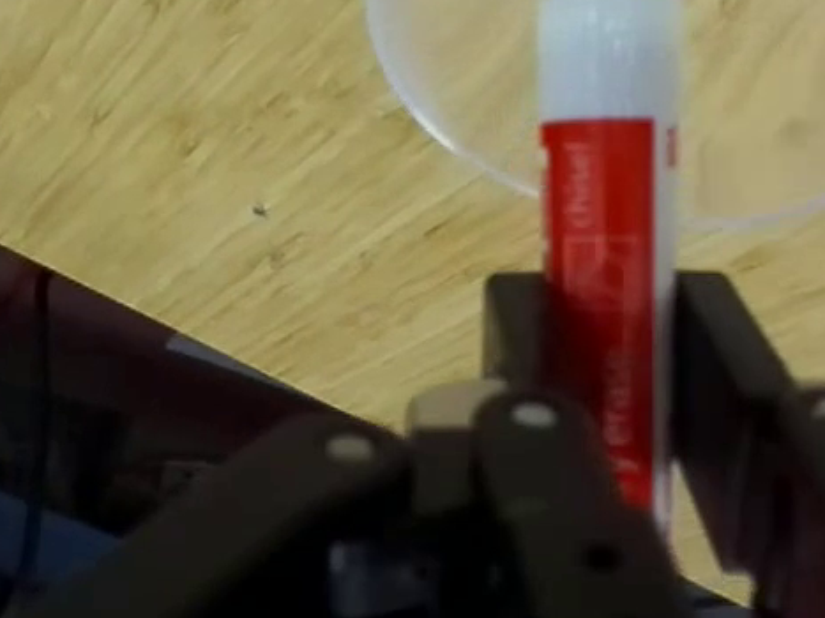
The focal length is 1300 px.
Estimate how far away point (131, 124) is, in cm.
46.6
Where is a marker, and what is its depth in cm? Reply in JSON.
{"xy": [606, 25], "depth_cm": 15.6}
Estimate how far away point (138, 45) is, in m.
0.426
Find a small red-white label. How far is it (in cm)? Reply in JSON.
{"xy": [599, 211], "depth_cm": 15.5}
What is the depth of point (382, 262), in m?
0.508
